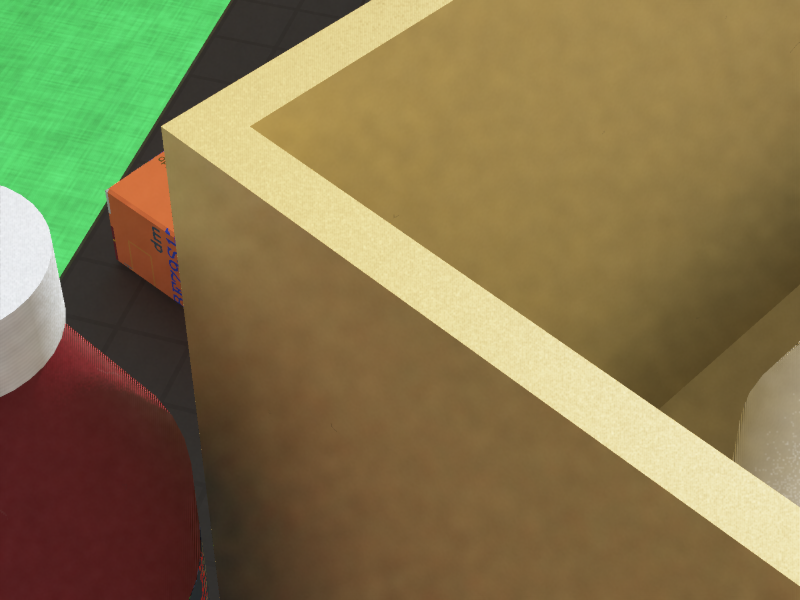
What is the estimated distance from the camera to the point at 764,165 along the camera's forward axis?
14.52 inches

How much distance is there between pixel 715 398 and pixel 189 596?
0.628ft

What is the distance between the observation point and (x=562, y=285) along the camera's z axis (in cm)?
32.3

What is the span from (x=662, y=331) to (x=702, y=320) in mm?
20

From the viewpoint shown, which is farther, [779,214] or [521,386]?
[779,214]

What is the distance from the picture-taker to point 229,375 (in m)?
0.248

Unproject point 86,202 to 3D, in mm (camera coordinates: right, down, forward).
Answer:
(-329, -102, 1706)

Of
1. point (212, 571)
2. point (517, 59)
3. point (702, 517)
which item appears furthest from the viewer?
point (212, 571)

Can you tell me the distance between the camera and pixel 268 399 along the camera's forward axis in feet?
0.795

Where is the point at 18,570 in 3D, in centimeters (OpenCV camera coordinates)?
(-5.2, 3.7, 22.1)

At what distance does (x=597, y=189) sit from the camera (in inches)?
12.25

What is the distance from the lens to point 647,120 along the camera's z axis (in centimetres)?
31.1

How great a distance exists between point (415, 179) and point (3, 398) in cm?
7.9

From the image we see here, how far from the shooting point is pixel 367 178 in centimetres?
24.9

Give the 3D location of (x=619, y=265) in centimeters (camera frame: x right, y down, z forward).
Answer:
(4.6, -0.7, 33.8)

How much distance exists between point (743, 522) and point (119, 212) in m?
0.274

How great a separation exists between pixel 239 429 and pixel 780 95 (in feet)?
0.523

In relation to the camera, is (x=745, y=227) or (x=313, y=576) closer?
(x=313, y=576)

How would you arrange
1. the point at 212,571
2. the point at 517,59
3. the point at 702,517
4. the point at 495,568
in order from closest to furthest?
the point at 702,517
the point at 495,568
the point at 517,59
the point at 212,571

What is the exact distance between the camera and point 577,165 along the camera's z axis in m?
0.299

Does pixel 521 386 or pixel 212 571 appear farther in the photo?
pixel 212 571

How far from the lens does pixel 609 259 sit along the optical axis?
13.10 inches

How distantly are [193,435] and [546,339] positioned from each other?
21.8cm
